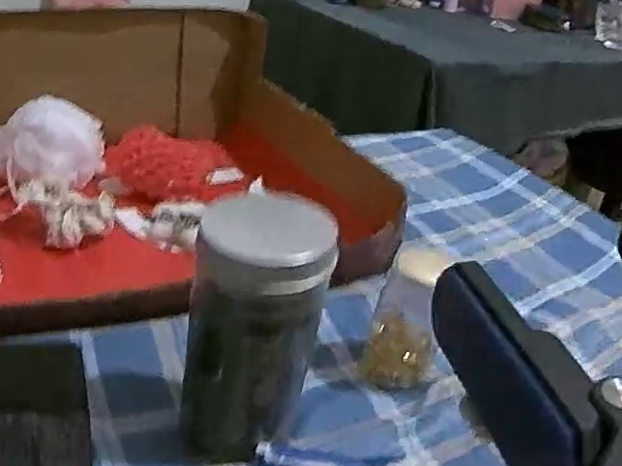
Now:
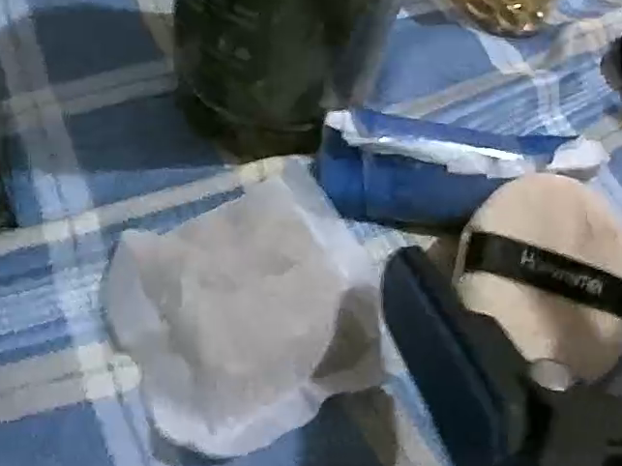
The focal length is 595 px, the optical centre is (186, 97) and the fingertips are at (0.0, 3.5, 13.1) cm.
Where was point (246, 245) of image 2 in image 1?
out of view
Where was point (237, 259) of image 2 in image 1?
out of view
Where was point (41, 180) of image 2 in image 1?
[105, 465]
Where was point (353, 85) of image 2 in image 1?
[275, 430]
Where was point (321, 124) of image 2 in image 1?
[255, 449]
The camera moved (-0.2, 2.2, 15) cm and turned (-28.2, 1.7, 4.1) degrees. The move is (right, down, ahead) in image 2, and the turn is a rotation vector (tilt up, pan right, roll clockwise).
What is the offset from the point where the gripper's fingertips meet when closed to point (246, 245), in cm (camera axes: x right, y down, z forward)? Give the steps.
Match in image 1: out of view, so can't triangulate
Depth ≈ 12.7 cm
Right of the camera = (x − centre x) × depth ÷ focal length = (246 − 186) × 12.7 ÷ 595 = 1.3 cm
Down from the camera = (y − centre y) × depth ÷ focal length = (245 − 97) × 12.7 ÷ 595 = 3.2 cm
Offset = (right, down, depth) − fingertips = (1.3, 3.2, 12.7) − (0.0, 3.5, 13.1) = (1.3, -0.3, -0.4) cm
Between the fingers? yes
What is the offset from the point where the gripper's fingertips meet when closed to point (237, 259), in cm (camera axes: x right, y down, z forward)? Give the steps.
Match in image 1: out of view, so can't triangulate
Depth ≈ 12.3 cm
Right of the camera = (x − centre x) × depth ÷ focal length = (237 − 186) × 12.3 ÷ 595 = 1.1 cm
Down from the camera = (y − centre y) × depth ÷ focal length = (259 − 97) × 12.3 ÷ 595 = 3.3 cm
Offset = (right, down, depth) − fingertips = (1.1, 3.3, 12.3) − (0.0, 3.5, 13.1) = (1.1, -0.2, -0.8) cm
Between the fingers? yes
